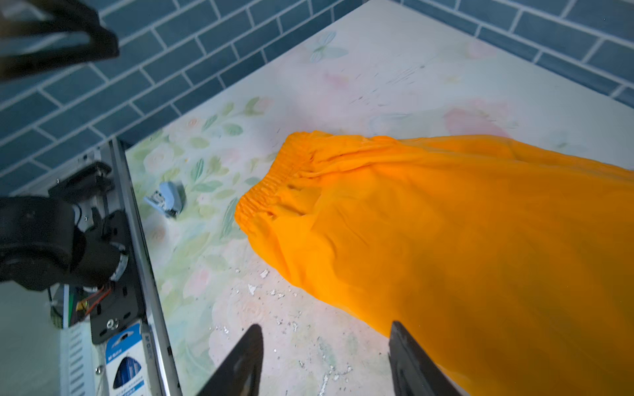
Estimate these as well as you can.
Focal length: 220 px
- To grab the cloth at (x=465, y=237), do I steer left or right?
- right
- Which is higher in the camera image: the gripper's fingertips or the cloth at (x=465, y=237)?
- the cloth at (x=465, y=237)
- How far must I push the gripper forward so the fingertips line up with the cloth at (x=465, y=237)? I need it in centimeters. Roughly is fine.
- roughly 15 centimeters
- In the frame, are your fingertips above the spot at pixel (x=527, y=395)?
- yes
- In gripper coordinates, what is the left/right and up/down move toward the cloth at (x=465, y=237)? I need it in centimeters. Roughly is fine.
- right 17 centimeters, down 6 centimeters
